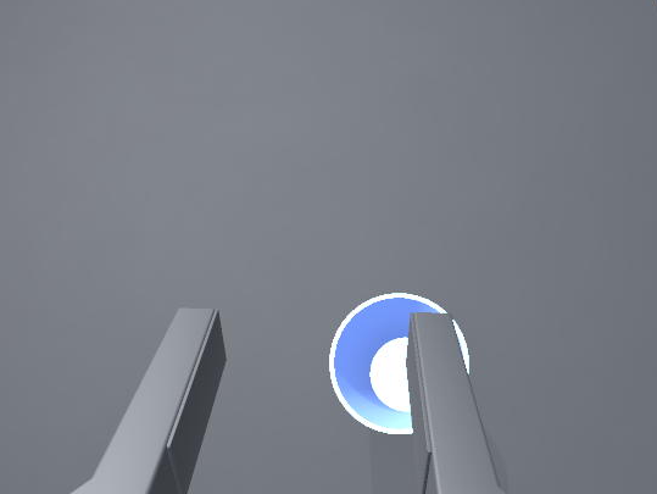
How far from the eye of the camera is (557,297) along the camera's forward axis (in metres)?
0.406

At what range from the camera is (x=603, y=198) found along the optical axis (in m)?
0.423

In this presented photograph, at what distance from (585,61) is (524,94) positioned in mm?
61

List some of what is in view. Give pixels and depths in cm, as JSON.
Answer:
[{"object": "cup", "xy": [379, 361], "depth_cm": 41.4}]

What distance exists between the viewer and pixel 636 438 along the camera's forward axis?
0.363 m

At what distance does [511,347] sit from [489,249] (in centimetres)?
8.0

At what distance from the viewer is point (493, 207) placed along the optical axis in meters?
0.440

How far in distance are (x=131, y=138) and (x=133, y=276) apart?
0.479 feet

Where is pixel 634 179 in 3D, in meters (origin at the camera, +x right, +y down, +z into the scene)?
(0.248, -0.054, 0.423)

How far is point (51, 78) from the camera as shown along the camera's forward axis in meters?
0.591

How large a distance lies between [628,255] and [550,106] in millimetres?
145

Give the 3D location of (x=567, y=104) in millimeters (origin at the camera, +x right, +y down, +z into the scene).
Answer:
(207, -123, 457)

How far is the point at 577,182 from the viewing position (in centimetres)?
43.2

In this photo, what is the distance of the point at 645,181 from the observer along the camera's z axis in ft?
1.381

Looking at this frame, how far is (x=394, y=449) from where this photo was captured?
1.293 feet
